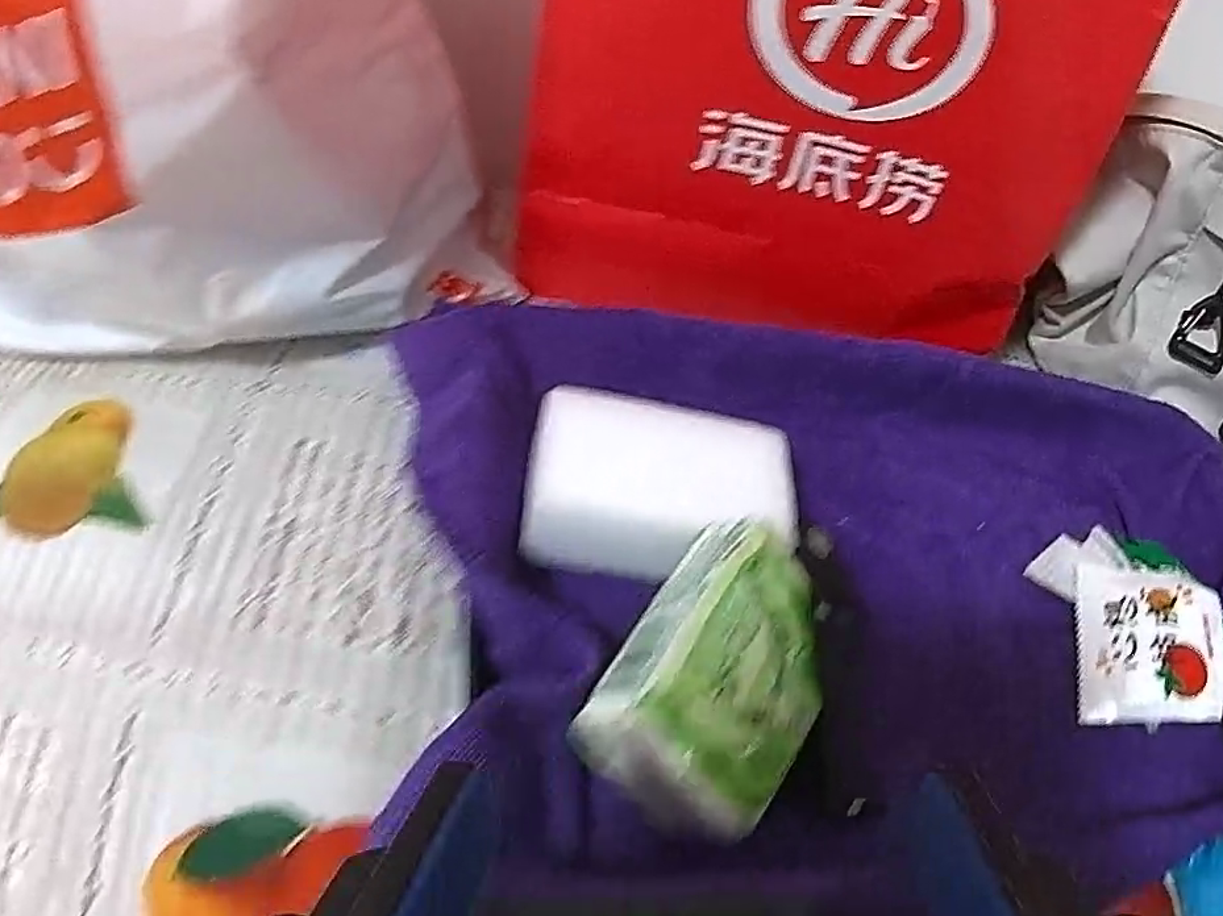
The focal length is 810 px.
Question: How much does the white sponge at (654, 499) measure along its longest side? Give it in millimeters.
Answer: roughly 84 mm

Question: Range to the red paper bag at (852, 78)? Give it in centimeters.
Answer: roughly 24.9 cm

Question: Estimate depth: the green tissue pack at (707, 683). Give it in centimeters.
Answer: roughly 19.2 cm

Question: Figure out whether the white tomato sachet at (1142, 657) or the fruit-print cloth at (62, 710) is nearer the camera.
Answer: the fruit-print cloth

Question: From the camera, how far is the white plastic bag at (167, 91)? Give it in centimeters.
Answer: roughly 15.6 cm

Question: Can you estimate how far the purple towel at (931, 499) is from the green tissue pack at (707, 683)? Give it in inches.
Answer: roughly 6.4 in

